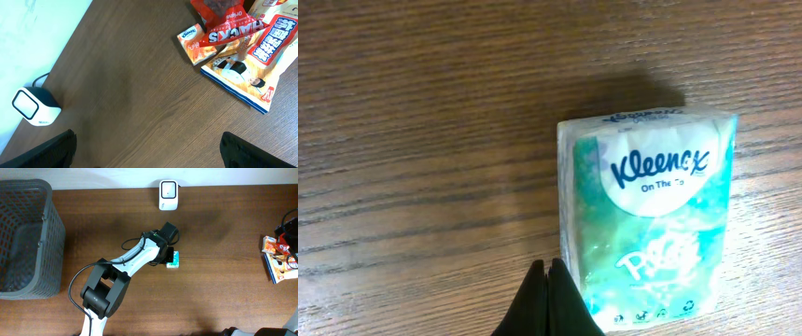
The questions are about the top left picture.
How far past the fingertips, in the pointing direction, is the packets at 242,42? Tell me briefly.
Roughly 0.221 m.
How far do I need to slide sideways to line up with the packets at 242,42? Tell me briefly.
0.178 m to the right, roughly.
Looking at this wrist-camera photo, should the end effector go up or down to be pointed right at the packets at 242,42? Answer in a sentence.
The answer is up.
